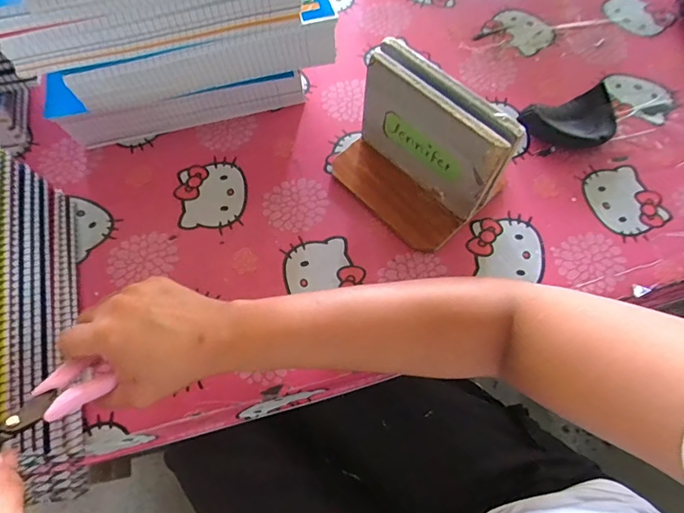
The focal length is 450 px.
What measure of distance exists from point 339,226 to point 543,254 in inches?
8.01

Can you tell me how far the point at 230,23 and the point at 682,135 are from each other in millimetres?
496

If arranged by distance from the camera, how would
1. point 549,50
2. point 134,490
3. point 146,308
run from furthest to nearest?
point 134,490
point 549,50
point 146,308

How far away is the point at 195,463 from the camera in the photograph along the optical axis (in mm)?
468

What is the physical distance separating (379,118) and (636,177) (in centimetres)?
28.4

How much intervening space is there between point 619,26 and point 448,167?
1.291 ft

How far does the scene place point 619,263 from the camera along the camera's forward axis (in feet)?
1.423

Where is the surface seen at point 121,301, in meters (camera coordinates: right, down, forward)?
(-0.146, 0.030, 0.297)

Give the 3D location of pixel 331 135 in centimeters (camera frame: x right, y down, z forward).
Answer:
(-1.2, -13.5, 50.0)

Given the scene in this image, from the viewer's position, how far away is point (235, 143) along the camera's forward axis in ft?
1.624

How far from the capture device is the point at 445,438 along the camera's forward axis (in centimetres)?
46.1

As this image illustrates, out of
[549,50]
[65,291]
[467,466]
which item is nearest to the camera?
[65,291]

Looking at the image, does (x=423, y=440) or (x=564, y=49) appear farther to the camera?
(x=564, y=49)

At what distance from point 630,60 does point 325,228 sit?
1.379ft

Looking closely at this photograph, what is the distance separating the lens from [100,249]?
0.445 metres

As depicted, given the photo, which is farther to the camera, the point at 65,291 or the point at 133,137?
the point at 133,137

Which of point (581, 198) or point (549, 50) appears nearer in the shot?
point (581, 198)

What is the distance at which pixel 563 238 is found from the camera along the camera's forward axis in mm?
443

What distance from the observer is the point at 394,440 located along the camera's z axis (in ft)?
1.540

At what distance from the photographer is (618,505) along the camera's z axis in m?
0.413

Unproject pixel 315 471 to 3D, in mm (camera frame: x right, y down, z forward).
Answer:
(-28, 228, 472)

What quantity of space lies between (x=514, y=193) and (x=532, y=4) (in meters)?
0.322

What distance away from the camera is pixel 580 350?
0.265 meters
